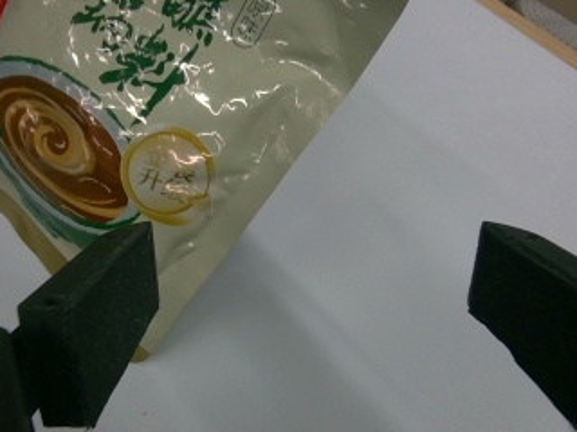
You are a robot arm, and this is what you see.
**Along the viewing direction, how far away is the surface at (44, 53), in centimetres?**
12.9cm.

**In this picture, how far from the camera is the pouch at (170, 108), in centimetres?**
12.8cm.

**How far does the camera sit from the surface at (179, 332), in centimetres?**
14.2cm.

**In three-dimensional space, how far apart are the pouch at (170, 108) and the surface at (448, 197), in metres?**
0.154m.

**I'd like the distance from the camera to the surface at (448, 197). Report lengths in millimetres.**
213mm.

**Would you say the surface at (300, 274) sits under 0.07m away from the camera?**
Nope.

